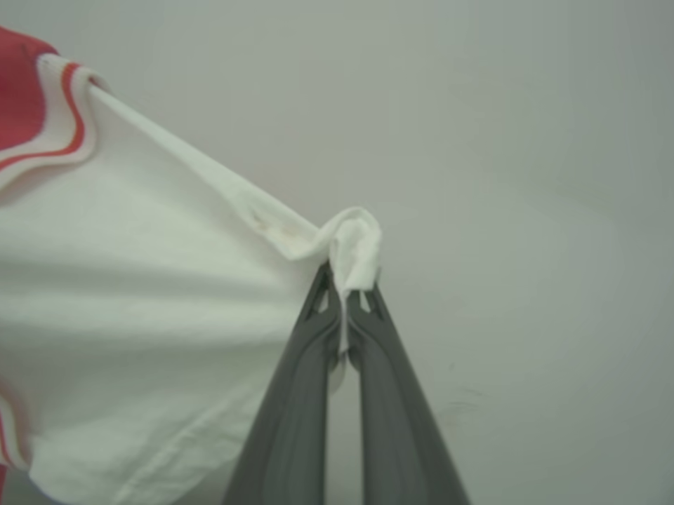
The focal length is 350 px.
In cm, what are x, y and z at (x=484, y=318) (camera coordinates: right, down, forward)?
(19.3, 8.7, 44.3)

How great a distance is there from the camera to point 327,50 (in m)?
0.349

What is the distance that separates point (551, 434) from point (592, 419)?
67 millimetres

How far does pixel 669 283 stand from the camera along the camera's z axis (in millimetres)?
431

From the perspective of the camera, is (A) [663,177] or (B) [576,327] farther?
(B) [576,327]

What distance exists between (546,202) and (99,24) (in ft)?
1.693

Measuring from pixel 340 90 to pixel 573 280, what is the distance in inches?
14.59

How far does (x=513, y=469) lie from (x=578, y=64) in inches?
22.74

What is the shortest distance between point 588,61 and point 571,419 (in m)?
0.489

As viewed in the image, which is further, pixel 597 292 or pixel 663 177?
pixel 597 292

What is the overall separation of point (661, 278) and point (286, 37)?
21.56 inches

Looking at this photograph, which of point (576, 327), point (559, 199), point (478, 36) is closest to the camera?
point (478, 36)

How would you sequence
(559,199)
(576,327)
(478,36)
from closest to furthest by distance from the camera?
(478,36) → (559,199) → (576,327)

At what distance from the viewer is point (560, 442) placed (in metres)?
0.516

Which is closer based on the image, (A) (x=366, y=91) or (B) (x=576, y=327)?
(A) (x=366, y=91)

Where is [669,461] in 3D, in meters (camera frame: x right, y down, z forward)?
(0.566, 0.358, 0.542)

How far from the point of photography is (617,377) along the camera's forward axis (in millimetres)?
480

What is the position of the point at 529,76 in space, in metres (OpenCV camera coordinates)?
(0.203, -0.187, 0.352)

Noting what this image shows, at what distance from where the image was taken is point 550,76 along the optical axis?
1.152 feet

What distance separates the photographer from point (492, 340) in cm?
45.4

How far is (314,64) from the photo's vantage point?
0.350 meters

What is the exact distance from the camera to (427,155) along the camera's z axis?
0.377m

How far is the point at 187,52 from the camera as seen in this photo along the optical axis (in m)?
0.340
